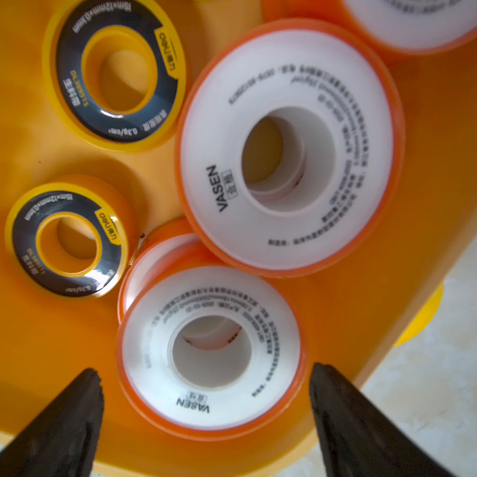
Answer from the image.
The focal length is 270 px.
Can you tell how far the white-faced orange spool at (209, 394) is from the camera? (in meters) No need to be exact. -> approximately 0.11m
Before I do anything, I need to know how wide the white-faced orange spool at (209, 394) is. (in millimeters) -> approximately 72mm
